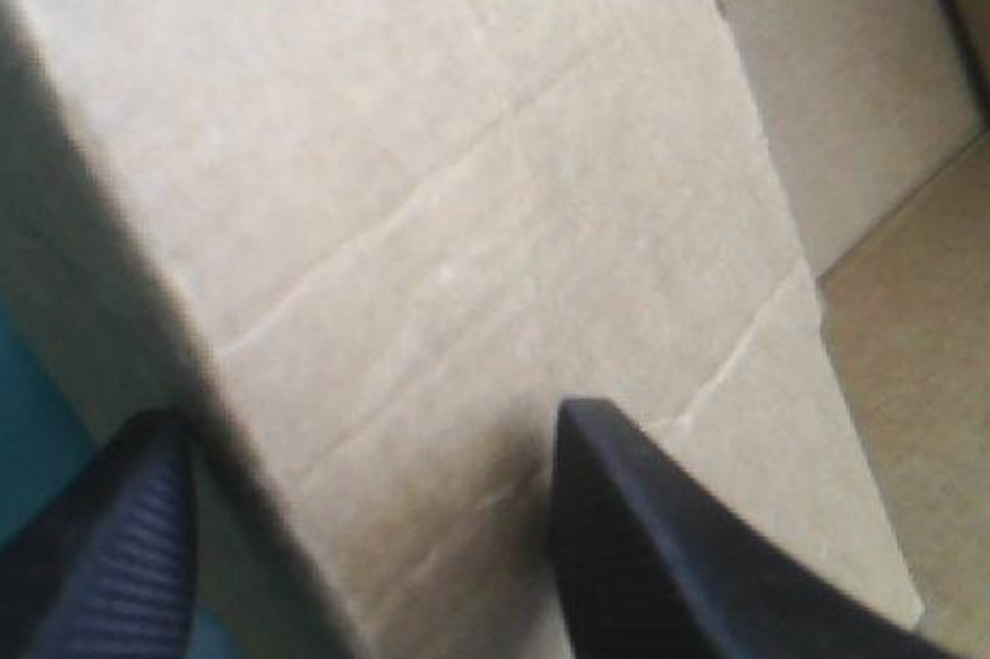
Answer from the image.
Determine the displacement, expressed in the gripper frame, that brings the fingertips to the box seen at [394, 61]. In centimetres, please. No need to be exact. It's 0cm to the right, 4cm up and 2cm forward.
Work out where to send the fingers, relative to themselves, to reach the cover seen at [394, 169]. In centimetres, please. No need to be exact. Travel 0cm to the right, 3cm up and 1cm forward.
